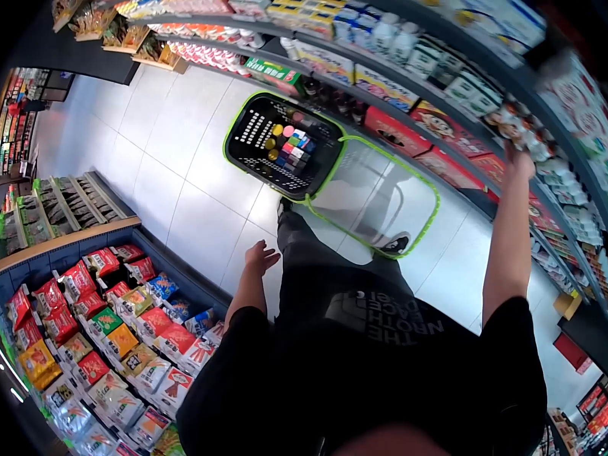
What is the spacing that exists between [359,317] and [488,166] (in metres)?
0.76

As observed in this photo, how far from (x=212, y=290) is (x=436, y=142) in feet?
5.36

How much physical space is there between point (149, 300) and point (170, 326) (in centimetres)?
22.6

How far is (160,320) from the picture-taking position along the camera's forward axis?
120.2 cm

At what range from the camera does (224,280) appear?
1569 mm

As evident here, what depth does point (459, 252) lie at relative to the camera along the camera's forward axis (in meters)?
1.23

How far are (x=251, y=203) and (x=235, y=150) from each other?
659 mm

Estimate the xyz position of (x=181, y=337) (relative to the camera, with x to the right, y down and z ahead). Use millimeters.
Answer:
(-749, 636, 1144)

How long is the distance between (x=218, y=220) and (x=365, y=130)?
119.1cm

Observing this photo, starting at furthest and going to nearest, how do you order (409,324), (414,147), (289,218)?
(289,218) > (414,147) > (409,324)

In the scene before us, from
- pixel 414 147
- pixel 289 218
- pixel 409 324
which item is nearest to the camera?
pixel 409 324

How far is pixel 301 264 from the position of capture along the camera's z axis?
24.89 inches

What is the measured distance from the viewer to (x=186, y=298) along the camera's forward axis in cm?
152.1

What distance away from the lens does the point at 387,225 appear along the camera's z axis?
4.186 feet

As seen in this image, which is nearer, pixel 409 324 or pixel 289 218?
pixel 409 324

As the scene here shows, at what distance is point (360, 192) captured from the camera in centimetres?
125.0

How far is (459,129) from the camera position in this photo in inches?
21.46

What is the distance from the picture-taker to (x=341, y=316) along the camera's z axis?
0.955ft

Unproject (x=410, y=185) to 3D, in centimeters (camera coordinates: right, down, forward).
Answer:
(60.0, -24.4, 121.2)

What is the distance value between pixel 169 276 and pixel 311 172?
1.22m

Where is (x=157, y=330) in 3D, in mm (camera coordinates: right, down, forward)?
(-917, 610, 1128)

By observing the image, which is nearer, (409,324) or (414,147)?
(409,324)
